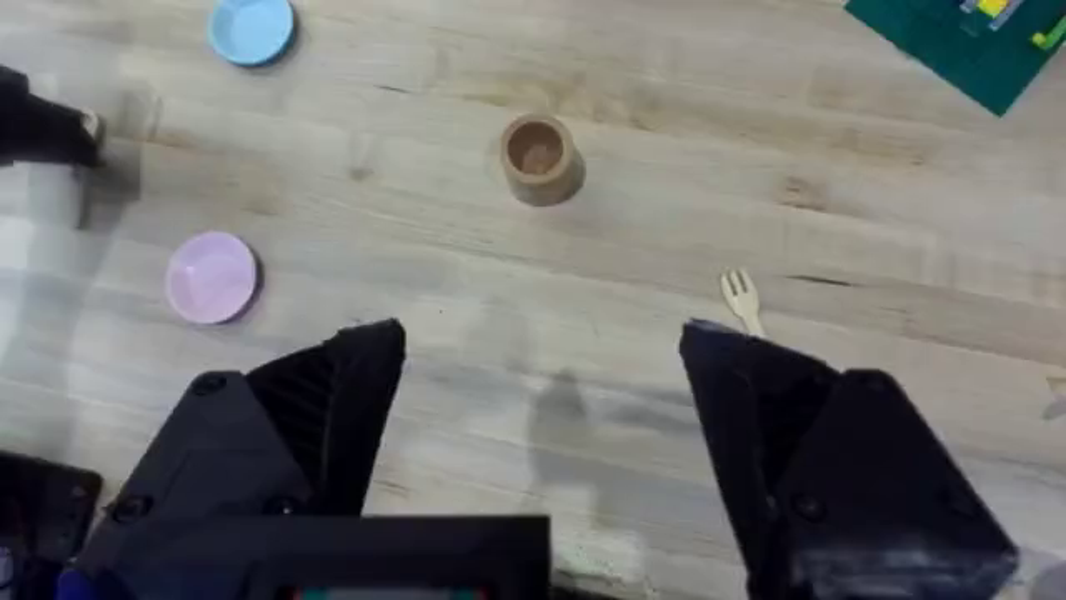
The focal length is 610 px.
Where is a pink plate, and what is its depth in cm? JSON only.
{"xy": [212, 274], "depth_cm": 52.9}
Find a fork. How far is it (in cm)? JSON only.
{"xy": [738, 285], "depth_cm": 50.3}
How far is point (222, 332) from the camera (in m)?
0.527
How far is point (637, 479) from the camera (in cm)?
48.7
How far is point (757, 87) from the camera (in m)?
0.529
